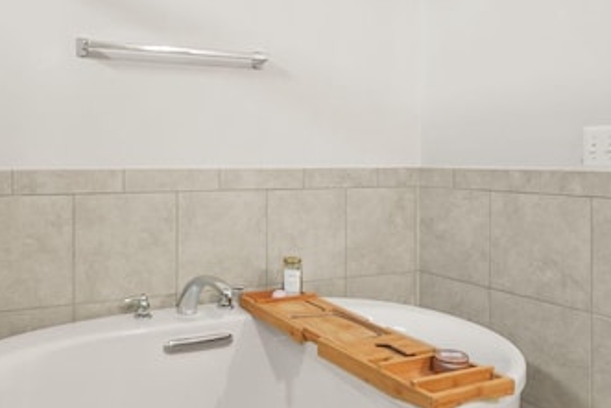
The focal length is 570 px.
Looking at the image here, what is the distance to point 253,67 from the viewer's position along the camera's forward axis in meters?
1.75

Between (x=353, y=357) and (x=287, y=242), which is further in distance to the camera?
(x=287, y=242)

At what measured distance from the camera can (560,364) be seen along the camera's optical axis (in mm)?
1721

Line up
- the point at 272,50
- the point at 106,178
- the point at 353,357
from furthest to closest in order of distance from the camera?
the point at 272,50 > the point at 106,178 > the point at 353,357

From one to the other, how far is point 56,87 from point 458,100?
1.30m

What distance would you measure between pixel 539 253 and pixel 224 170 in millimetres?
916

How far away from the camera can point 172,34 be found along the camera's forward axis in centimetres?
163

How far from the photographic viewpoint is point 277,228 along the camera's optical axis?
1840 millimetres

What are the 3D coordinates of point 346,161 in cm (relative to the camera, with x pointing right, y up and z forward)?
(13, 15, 198)

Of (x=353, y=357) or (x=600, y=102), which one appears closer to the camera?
(x=353, y=357)

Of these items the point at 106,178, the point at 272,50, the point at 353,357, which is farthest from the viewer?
the point at 272,50

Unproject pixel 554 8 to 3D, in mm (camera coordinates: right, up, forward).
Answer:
(679, 553, 1702)

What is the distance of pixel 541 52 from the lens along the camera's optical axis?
1745mm

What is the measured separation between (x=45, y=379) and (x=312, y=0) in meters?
1.39

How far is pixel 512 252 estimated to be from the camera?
5.97 ft

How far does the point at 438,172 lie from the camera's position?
206 cm

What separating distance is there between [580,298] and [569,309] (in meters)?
0.05

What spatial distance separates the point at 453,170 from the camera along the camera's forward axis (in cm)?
200

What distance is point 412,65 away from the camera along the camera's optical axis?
6.94 feet

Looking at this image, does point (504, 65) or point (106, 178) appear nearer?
point (106, 178)

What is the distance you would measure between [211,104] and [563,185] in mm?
994

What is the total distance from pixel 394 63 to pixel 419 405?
129cm

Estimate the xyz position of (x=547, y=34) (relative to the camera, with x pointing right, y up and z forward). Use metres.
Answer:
(0.67, 0.49, 1.73)
